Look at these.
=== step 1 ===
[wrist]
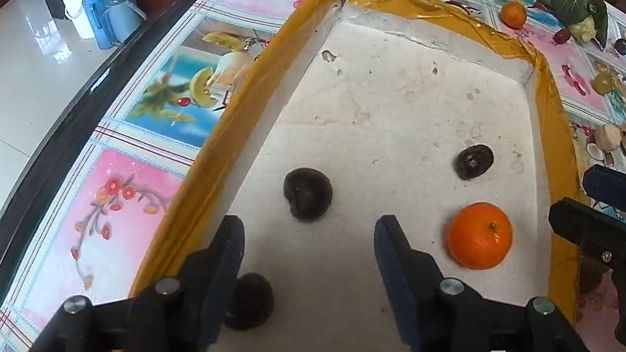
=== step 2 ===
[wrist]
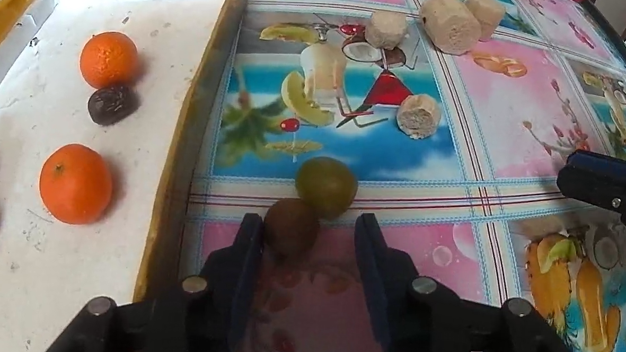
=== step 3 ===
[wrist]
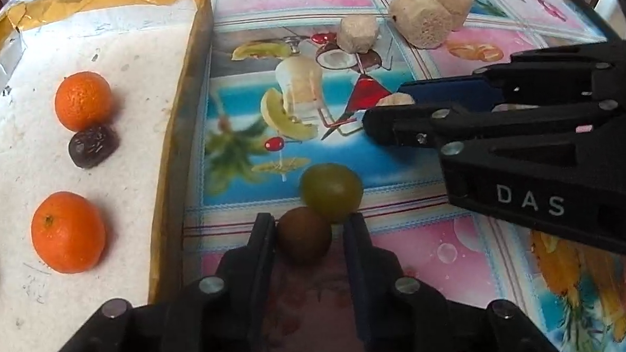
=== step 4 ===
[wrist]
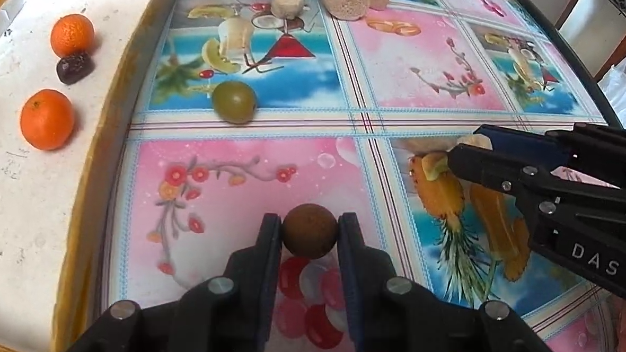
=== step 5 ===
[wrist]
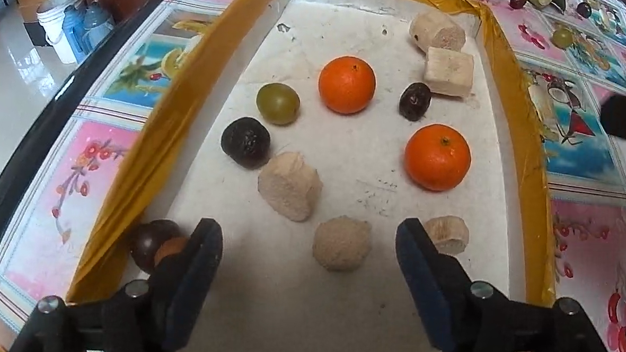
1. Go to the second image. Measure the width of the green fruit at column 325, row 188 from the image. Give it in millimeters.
Roughly 26mm
